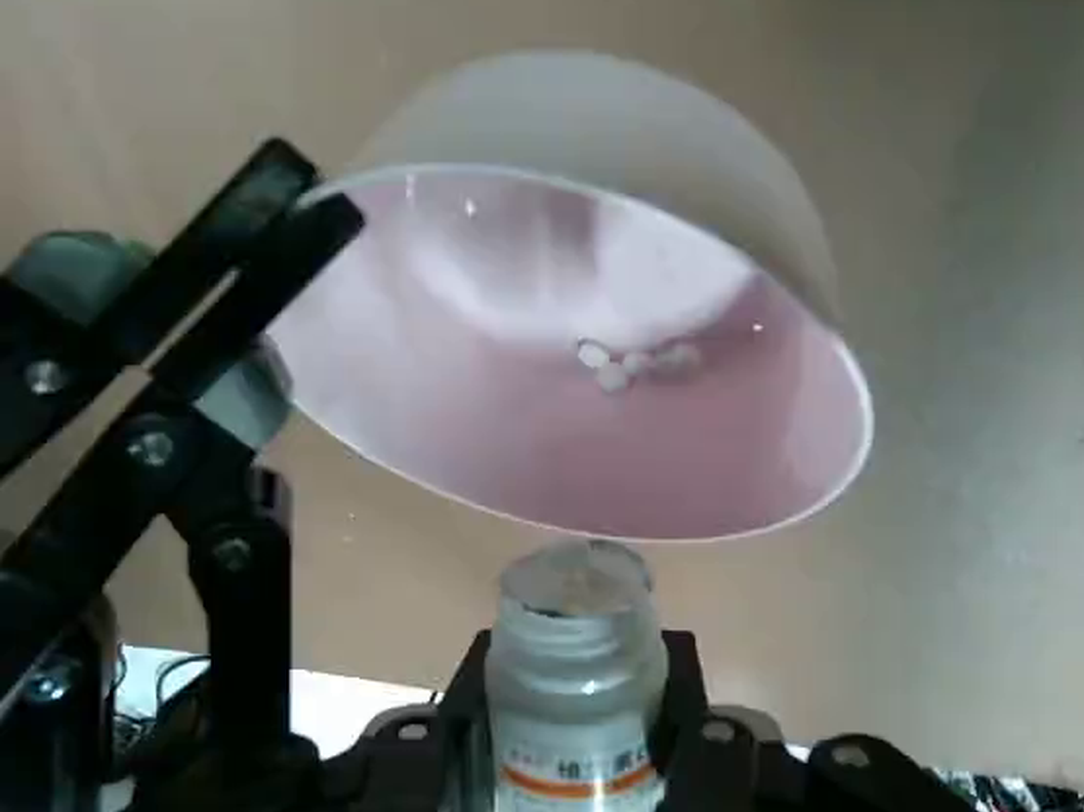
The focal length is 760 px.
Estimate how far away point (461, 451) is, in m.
0.194
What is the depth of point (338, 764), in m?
0.105
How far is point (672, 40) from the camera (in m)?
0.285
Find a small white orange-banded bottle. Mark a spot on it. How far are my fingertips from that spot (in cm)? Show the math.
Where the fingertips would meet: pixel (588, 668), depth ≈ 15.6 cm
Small white orange-banded bottle: pixel (575, 660), depth ≈ 11.9 cm
Forward = object depth − fingertip depth = 11.9 − 15.6 = -3.7 cm
Right of the fingertips ≈ 0.0 cm
Down from the fingertips ≈ -1.3 cm
Straight-line distance = √(forward² + right² + down²) = √((-3.7)² + 0.0² + (-1.3)²) = 3.9 cm
